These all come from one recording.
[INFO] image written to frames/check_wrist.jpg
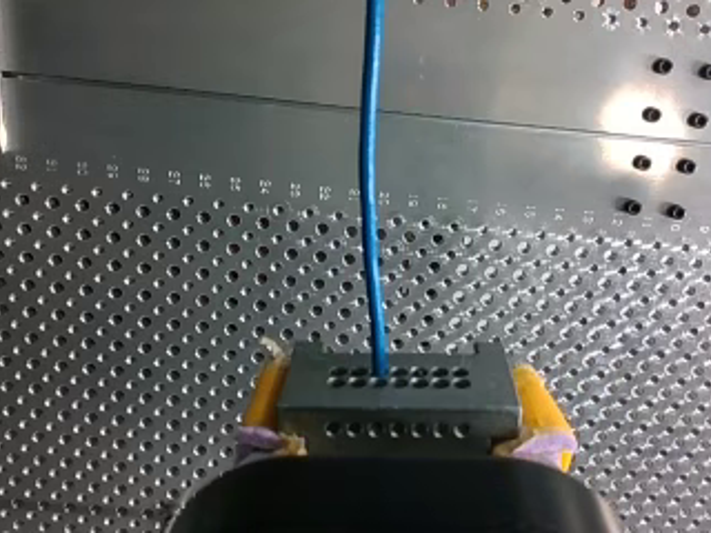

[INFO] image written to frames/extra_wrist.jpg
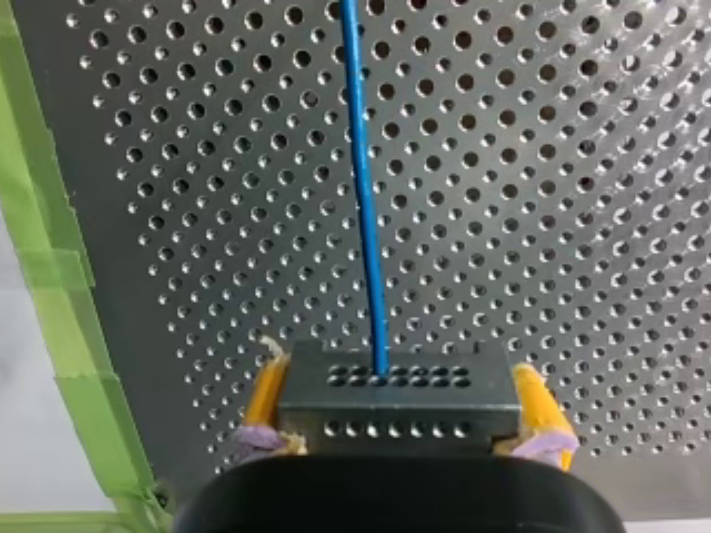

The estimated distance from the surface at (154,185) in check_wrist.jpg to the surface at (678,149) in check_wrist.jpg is 0.347 m.
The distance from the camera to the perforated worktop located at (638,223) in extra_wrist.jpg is 0.360 m.
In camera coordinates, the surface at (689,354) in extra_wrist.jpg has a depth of 0.395 m.
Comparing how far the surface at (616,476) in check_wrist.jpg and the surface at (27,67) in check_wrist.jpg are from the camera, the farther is the surface at (616,476) in check_wrist.jpg.
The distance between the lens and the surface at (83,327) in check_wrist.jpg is 0.486 m.
